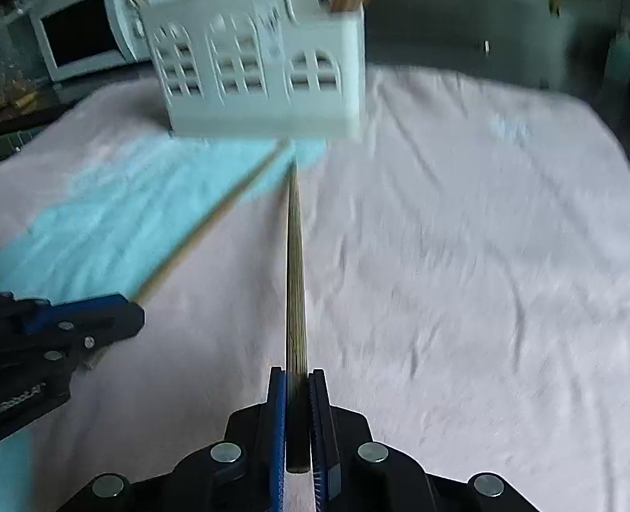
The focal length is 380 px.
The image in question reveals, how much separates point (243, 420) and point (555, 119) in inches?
17.20

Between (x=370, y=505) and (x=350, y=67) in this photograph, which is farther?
(x=350, y=67)

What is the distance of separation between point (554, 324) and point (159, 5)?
0.36 metres

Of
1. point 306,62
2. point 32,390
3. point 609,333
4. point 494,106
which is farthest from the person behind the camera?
point 494,106

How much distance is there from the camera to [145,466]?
0.13 meters

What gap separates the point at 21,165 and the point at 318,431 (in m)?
0.52

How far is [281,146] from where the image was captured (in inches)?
12.35

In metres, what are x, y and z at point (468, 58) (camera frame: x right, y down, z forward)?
(0.283, -0.364, 0.586)

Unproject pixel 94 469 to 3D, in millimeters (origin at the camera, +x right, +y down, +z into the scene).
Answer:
(-99, 95, 130)

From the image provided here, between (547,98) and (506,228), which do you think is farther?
(547,98)

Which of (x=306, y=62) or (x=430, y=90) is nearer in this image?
(x=306, y=62)

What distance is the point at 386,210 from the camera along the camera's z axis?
24.0cm

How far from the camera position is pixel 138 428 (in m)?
0.15

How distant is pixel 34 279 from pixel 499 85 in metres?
0.55

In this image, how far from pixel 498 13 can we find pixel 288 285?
0.98 meters

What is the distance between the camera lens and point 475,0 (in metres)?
0.73

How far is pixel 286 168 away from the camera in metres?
0.29

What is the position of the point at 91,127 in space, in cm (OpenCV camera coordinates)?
(-29.4, -17.9, 42.3)

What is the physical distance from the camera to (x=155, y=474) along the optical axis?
13.1cm

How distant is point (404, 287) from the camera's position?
194 millimetres

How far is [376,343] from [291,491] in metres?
0.08

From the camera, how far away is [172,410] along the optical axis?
0.501 ft

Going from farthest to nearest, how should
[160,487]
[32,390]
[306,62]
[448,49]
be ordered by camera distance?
[448,49] > [306,62] > [32,390] > [160,487]
